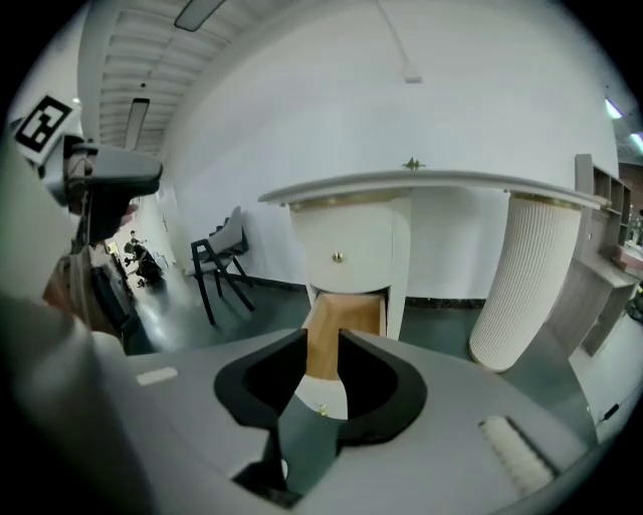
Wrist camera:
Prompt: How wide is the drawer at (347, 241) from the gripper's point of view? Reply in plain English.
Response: roughly 225 millimetres

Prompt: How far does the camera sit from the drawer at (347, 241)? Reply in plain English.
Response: The drawer at (347, 241) sits about 341 millimetres away.

